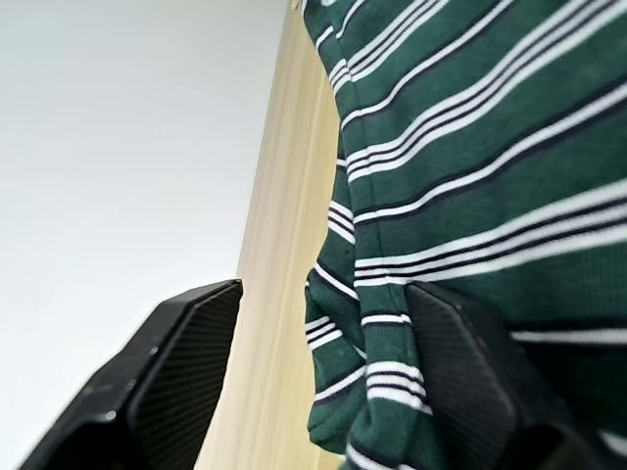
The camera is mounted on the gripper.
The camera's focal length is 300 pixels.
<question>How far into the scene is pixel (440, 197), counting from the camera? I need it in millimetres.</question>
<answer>Roughly 90 millimetres from the viewpoint.</answer>
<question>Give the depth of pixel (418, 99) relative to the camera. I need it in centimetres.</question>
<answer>10.8 centimetres.</answer>
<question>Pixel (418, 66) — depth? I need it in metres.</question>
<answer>It's about 0.109 metres away.</answer>
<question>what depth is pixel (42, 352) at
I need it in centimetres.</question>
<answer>The depth is 43.3 centimetres.</answer>
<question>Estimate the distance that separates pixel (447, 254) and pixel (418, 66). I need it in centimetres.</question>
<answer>Best guess: 7.3 centimetres.</answer>
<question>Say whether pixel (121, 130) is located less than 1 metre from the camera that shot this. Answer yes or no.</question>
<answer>yes</answer>
